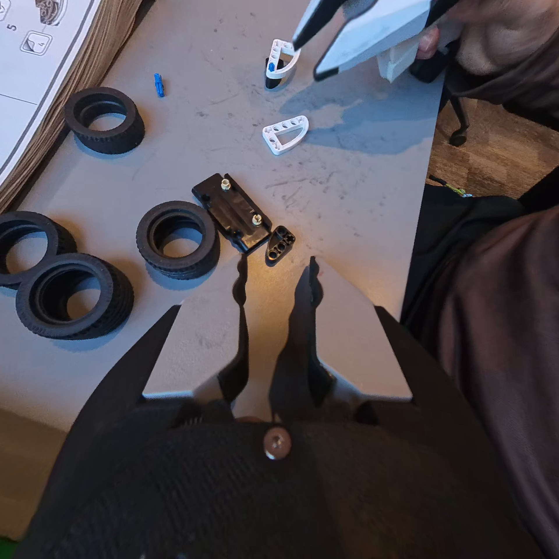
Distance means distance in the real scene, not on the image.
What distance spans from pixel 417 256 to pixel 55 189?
1.100 ft

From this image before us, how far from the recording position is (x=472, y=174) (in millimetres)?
1132

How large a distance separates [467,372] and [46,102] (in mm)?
349

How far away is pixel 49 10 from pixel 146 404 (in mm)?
256

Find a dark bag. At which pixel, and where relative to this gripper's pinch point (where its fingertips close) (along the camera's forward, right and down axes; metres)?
(438, 242), offset (0.126, 0.189, -0.029)

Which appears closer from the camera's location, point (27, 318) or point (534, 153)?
point (27, 318)

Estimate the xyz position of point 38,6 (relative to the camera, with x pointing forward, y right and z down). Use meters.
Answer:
(0.153, -0.158, -0.179)

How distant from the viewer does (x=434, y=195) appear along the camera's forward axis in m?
0.306

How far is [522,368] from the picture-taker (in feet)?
0.523

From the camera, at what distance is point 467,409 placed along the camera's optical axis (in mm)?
60

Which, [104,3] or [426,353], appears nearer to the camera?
[426,353]

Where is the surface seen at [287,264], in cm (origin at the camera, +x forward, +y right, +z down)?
(15.9, 0.6, -1.0)

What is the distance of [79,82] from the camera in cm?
15.9

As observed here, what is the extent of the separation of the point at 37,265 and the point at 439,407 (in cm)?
17.5

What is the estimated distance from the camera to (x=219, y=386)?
67 mm

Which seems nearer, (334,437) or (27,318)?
(334,437)

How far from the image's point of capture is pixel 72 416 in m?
0.120

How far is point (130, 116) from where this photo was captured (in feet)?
0.506
